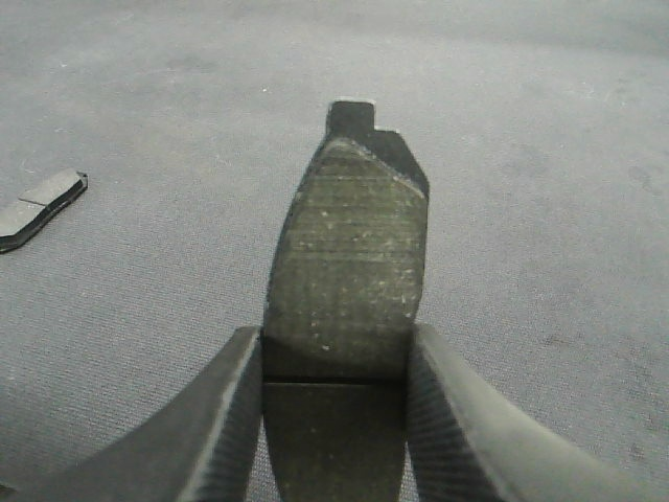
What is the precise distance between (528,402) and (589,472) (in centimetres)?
29.1

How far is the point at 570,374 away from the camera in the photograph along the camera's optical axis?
345mm

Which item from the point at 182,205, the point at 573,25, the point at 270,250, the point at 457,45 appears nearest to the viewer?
the point at 270,250

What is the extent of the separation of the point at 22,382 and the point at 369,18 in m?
0.702

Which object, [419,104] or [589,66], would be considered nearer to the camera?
[419,104]

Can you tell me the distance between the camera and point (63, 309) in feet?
1.270

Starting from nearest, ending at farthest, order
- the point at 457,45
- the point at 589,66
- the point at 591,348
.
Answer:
the point at 591,348
the point at 589,66
the point at 457,45

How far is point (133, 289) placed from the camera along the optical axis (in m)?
0.401

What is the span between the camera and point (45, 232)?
44.7 centimetres

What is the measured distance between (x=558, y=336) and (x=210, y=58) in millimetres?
565

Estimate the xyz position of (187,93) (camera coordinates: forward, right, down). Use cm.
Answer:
(63.1, -17.7, -17.2)

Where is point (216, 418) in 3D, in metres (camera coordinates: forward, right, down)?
(0.080, -0.018, 0.028)

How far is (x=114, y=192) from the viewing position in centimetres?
48.7

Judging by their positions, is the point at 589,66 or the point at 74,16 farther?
the point at 74,16

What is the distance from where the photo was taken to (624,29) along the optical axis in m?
0.793

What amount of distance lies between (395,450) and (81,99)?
626mm

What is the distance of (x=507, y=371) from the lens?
34.6cm

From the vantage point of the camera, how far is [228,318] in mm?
380

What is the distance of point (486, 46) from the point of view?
74.3 cm

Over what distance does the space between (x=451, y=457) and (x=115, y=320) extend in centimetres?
34.7

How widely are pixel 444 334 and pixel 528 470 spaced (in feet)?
1.023

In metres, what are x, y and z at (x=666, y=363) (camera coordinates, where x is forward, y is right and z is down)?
(0.351, 0.224, 0.087)

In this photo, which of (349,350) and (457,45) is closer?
(349,350)
